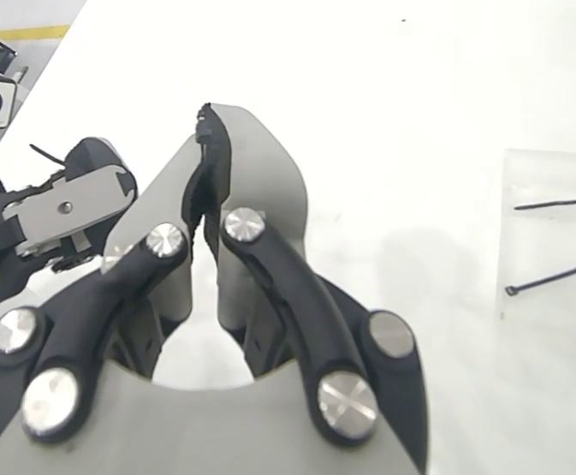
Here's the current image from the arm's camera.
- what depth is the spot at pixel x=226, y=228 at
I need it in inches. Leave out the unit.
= 3
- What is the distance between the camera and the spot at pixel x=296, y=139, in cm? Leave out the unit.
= 33
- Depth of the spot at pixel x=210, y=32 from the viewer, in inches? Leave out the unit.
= 16
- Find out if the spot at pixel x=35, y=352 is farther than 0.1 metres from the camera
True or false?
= false
